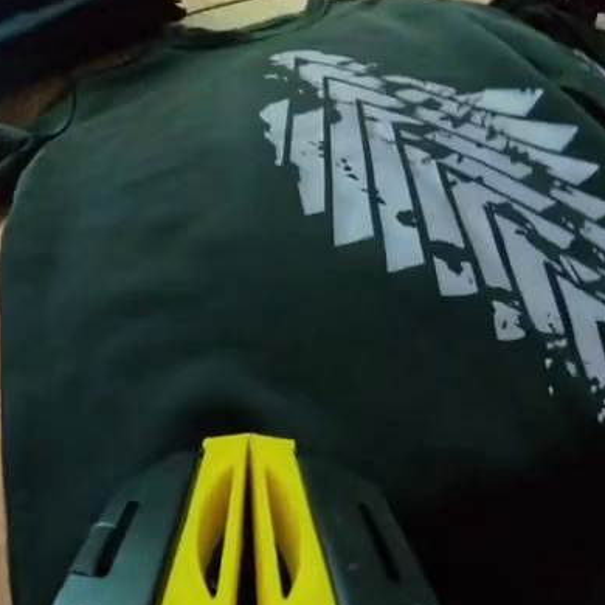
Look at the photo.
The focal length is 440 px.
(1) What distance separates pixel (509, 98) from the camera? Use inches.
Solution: roughly 14.5 in
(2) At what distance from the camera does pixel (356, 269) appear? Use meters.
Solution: roughly 0.244 m
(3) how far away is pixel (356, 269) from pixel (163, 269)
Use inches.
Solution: roughly 4.4 in
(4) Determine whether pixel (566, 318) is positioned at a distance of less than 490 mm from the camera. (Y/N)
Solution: Y
